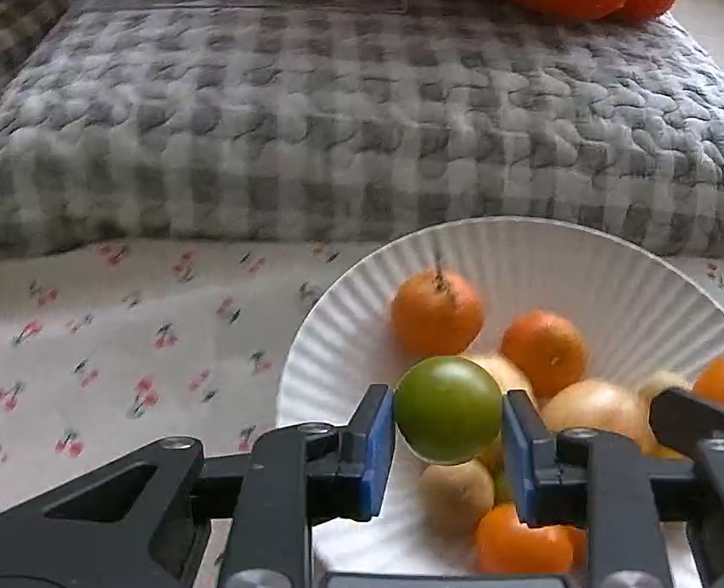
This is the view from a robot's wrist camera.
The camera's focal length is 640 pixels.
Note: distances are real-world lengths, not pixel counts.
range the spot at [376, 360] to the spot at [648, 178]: 7.8in
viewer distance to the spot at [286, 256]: 13.0in
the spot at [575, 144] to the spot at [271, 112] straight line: 6.7in
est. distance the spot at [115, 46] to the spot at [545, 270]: 11.2in
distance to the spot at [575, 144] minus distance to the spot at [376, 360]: 2.6in
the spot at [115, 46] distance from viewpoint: 13.8in
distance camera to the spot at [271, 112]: 12.8in
